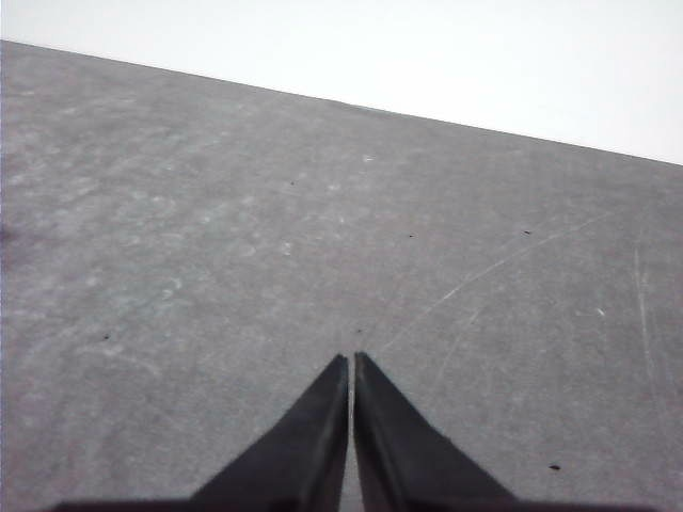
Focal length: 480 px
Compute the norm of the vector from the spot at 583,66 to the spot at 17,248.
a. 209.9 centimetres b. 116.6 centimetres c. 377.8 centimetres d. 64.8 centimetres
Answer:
d.
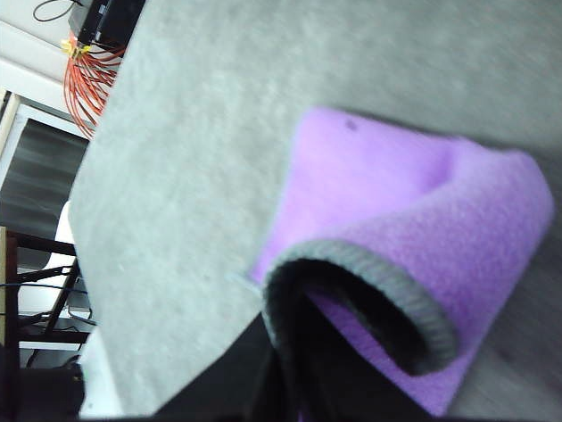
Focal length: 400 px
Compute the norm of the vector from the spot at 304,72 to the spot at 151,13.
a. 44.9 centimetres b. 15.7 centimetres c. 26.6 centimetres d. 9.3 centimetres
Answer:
a.
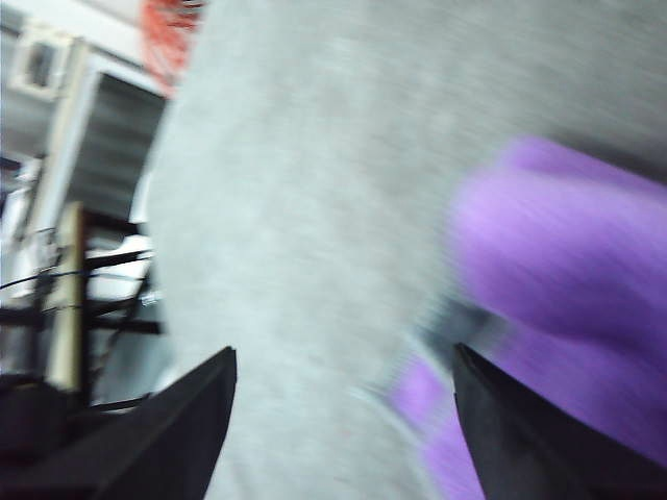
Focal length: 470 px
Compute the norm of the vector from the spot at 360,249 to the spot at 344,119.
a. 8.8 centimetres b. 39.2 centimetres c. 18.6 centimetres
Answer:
a.
